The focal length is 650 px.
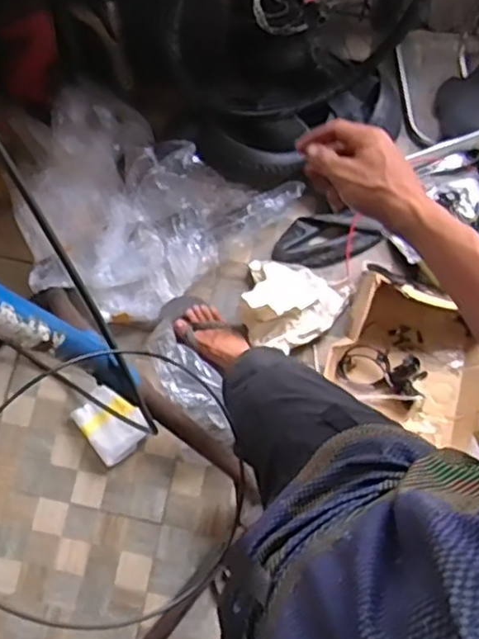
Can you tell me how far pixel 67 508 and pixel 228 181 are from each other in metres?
0.793

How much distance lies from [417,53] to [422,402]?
2.846ft

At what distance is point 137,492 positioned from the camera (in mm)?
1399

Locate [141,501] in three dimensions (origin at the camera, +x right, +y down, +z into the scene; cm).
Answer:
(-20.8, 38.2, 139.5)

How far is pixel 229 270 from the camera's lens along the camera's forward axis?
4.942ft

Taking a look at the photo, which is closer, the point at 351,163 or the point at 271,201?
the point at 351,163

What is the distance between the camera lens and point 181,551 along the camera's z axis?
4.522 feet

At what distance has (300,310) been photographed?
1462mm

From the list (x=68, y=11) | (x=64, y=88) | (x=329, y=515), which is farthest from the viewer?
(x=64, y=88)

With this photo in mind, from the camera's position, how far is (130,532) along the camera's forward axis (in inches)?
54.57

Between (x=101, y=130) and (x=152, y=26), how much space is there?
306 millimetres

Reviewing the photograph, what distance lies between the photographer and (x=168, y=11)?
111.4 cm

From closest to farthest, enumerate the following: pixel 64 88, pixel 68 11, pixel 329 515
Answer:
pixel 329 515 → pixel 68 11 → pixel 64 88

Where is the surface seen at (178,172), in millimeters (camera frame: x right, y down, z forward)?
(-132, -318, 1392)

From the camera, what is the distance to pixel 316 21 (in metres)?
1.241

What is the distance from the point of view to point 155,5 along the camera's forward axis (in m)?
1.120

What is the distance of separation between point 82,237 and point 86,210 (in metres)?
0.059

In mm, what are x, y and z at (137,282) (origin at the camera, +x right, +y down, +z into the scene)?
(-224, -82, 1418)

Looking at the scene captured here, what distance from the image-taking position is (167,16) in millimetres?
1126

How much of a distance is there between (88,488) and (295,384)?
31.14 inches

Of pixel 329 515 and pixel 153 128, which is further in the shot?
pixel 153 128

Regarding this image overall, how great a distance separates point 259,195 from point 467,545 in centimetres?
123.9

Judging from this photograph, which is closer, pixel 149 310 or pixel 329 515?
pixel 329 515
